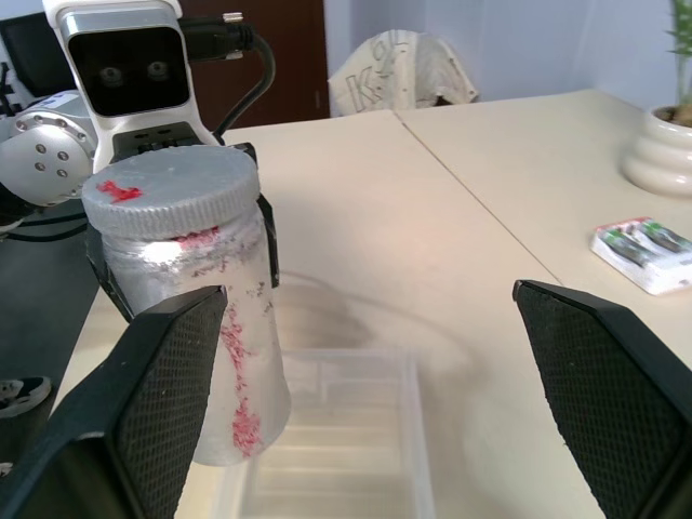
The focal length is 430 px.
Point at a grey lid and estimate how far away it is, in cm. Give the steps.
Position in the image: (169, 194)
Edges: (85, 210), (257, 175)
Size in pixels = √((257 - 85)² + (210 - 175)²) = 176 px
Physical size ≈ 5.0 cm
Depth = focal length × physical size / size in pixels = 430 × 5.0 / 176 = 12.2 cm
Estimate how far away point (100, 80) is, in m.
0.17
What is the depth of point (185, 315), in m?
0.08
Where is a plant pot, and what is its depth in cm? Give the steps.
Position in the image: (656, 161)
Edges: (656, 109), (656, 193)
Size in pixels = 193 - 109 = 84 px
Physical size ≈ 10.4 cm
Depth = focal length × physical size / size in pixels = 430 × 10.4 / 84 = 53.2 cm
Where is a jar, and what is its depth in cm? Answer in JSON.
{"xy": [176, 215], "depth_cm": 11.7}
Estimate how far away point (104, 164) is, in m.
0.20
